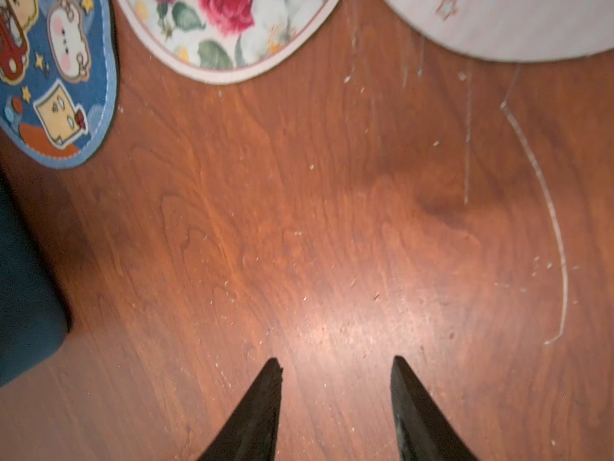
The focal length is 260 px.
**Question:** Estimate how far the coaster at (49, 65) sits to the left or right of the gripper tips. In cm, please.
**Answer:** About 22.0 centimeters left.

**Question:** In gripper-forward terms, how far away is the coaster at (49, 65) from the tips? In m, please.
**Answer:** 0.160 meters ahead.

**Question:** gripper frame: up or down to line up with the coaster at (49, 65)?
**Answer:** Go up.

